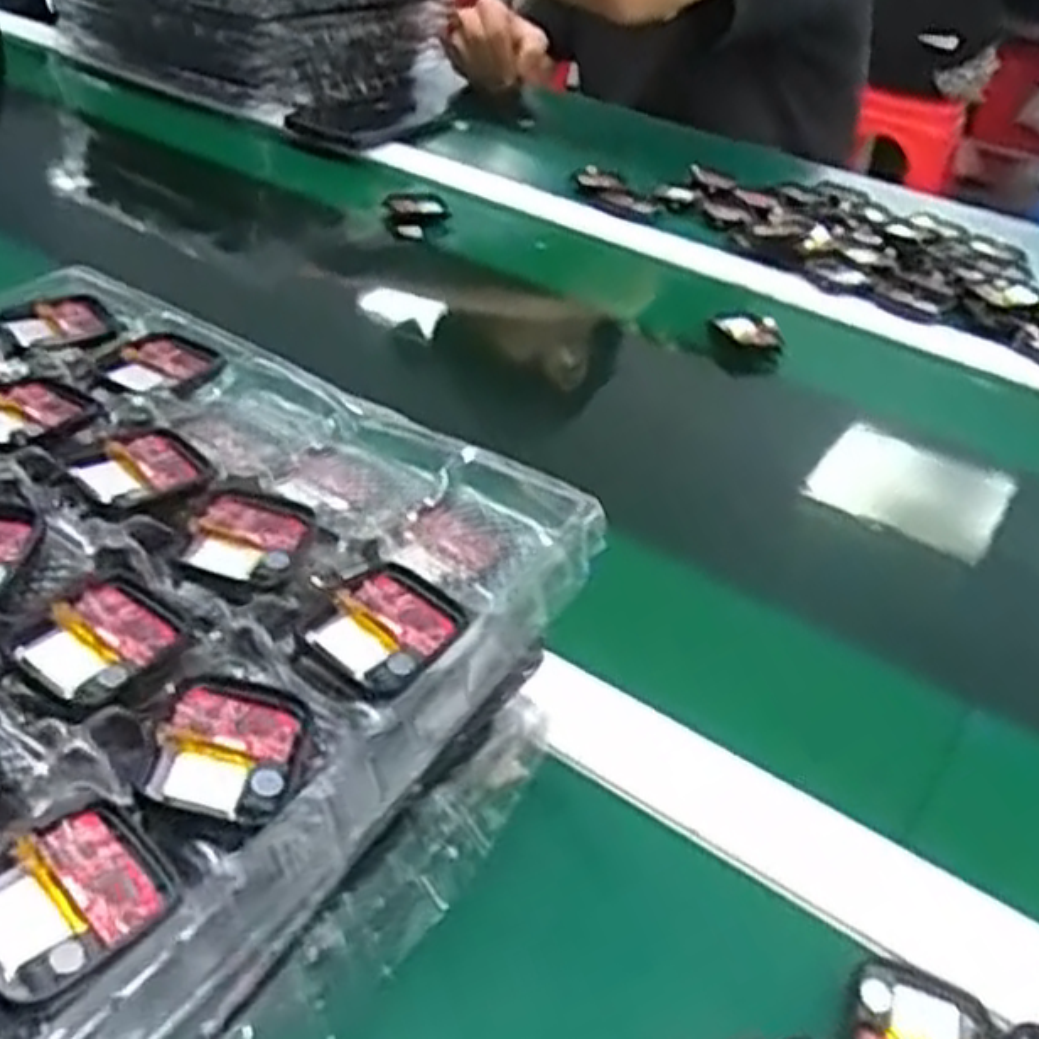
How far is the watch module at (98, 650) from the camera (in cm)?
31.0
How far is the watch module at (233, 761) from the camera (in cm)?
28.4
